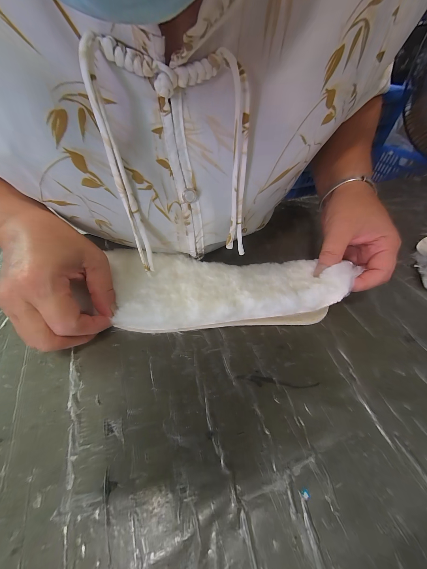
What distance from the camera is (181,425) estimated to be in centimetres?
15.2

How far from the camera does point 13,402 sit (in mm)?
155

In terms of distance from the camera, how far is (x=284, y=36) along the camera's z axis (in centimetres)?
13.9

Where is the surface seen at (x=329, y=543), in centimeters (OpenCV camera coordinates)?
(6.8, 15.3, 11.9)

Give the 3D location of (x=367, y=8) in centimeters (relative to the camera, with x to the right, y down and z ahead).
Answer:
(10.3, -18.5, 13.5)

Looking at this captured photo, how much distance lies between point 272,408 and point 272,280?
116mm

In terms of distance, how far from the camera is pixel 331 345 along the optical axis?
0.200 metres

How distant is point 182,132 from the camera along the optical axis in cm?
16.4

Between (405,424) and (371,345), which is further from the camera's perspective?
(371,345)

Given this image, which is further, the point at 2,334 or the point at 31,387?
the point at 2,334

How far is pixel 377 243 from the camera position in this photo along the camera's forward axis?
20.3 cm

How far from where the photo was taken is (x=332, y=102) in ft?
0.546

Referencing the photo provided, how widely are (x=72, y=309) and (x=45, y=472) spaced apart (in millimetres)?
107

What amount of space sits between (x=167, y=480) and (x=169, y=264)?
0.593ft

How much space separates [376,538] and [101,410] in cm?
19.5

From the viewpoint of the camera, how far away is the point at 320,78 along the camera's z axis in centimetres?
15.4

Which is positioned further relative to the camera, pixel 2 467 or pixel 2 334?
pixel 2 334

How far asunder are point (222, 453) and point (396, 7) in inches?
13.94

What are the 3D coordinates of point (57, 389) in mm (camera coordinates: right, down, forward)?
(-126, 85, 163)

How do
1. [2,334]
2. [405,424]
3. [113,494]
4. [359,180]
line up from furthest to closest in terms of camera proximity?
1. [359,180]
2. [2,334]
3. [405,424]
4. [113,494]

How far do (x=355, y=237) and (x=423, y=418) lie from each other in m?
0.165

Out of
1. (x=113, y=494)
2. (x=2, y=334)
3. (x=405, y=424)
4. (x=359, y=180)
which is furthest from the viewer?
(x=359, y=180)

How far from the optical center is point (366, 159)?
24.5cm
